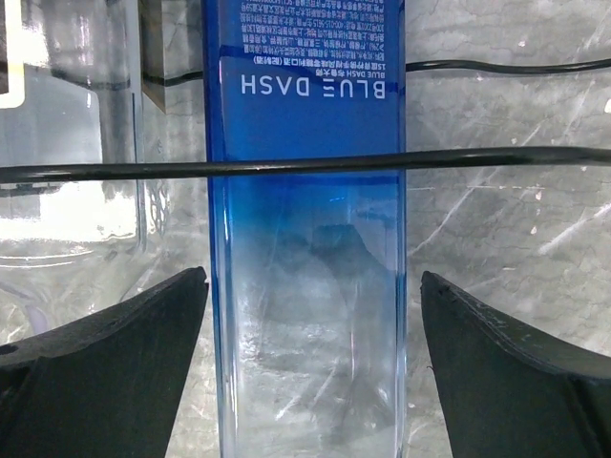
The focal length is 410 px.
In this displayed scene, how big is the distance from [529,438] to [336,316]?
6.5 cm

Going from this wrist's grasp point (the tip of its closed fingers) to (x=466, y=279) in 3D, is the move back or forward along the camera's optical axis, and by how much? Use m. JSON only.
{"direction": "forward", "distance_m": 0.042}

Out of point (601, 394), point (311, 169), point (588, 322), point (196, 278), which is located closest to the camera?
point (601, 394)

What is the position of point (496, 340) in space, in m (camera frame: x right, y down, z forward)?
(0.040, 0.023, 0.082)

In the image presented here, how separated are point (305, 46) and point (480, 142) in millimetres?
104

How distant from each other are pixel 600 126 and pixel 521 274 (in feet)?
0.242

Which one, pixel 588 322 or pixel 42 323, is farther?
pixel 588 322

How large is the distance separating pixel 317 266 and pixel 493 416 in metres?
0.060

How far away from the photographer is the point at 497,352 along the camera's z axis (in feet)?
0.259

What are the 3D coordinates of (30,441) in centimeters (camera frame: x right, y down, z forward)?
(-4.4, 3.4, 6.7)

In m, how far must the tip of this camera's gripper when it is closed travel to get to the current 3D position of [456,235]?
0.081

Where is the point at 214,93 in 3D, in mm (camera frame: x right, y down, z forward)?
(-25, -37, 113)

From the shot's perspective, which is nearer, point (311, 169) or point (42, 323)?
point (311, 169)

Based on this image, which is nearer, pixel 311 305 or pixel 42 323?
pixel 311 305

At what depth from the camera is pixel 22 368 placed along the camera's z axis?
65mm

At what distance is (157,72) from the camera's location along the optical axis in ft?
0.606

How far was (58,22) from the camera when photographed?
0.128 meters

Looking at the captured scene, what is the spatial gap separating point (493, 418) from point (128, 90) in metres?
0.139

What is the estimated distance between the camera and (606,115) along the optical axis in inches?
6.77

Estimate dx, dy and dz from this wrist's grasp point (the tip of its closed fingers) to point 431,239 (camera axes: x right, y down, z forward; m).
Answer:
(0.057, -0.013, 0.042)

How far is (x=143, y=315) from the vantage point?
0.103 meters

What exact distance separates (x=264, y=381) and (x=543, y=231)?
0.143m

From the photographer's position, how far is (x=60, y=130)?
0.428ft

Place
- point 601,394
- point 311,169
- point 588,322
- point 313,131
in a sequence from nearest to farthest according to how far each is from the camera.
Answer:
point 601,394 < point 311,169 < point 313,131 < point 588,322

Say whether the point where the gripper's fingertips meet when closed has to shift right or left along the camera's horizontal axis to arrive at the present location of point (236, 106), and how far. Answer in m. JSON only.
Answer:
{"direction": "left", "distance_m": 0.021}

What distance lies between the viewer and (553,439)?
6.0 cm

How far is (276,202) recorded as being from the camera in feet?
0.386
